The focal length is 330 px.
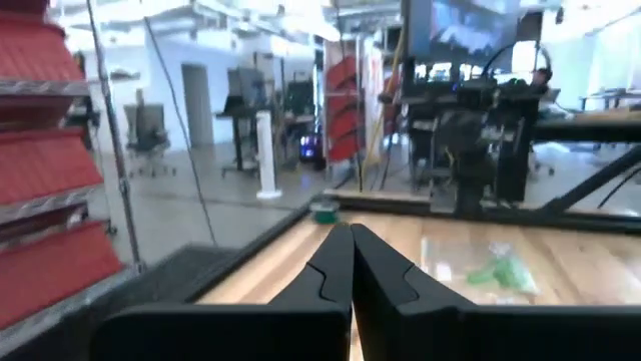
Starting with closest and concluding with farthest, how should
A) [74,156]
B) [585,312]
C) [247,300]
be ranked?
[585,312] → [247,300] → [74,156]

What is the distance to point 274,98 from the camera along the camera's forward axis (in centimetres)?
417.9

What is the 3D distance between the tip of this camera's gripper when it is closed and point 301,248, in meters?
0.451

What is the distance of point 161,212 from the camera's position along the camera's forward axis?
2742 millimetres

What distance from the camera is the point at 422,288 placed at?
0.208 feet

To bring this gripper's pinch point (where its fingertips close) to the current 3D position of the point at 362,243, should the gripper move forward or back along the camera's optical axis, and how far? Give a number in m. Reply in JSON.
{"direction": "back", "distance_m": 0.022}

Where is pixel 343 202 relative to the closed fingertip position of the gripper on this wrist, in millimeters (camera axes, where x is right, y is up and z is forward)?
(35, -23, 637)

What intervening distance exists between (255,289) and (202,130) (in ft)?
13.286

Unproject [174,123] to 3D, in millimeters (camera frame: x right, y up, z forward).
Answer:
(-1837, 738, 4000)

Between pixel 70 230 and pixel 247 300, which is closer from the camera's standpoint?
pixel 247 300

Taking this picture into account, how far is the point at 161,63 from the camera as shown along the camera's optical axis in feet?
12.587

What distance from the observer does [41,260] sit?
998 millimetres

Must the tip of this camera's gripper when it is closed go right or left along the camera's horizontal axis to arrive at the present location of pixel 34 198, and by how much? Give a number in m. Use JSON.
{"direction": "left", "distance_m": 0.840}

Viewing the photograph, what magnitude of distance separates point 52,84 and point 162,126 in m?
3.271

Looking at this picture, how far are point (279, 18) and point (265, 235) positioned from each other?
4157mm

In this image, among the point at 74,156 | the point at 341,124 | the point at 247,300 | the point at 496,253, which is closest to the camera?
the point at 247,300

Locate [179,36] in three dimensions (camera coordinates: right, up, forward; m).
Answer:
(-1.733, 1.773, 3.890)

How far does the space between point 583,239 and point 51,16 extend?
1445 mm

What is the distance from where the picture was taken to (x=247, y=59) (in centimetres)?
420.1

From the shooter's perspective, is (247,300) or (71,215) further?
(71,215)

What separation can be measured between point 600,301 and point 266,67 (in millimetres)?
4296

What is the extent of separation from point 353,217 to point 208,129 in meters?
3.869

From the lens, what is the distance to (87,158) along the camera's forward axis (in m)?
1.094

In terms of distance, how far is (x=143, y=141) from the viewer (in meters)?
3.886

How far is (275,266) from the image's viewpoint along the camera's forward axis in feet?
1.628

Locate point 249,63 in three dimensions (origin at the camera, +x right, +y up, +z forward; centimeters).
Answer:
(-95.5, 155.9, 421.3)

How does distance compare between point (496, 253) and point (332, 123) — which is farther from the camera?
point (332, 123)
